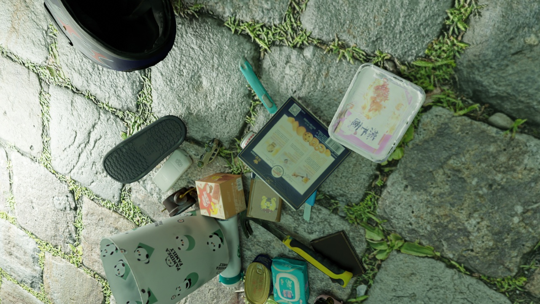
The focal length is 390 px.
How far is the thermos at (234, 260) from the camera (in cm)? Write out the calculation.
Opposite edges: (228, 218), (230, 286)
Physical size across the view ≈ 18.7 cm
Apparent size = √((230 - 228)² + (286 - 218)²) = 68 px
Depth = focal length × physical size / apparent size = 390 × 18.7 / 68 = 107.2 cm
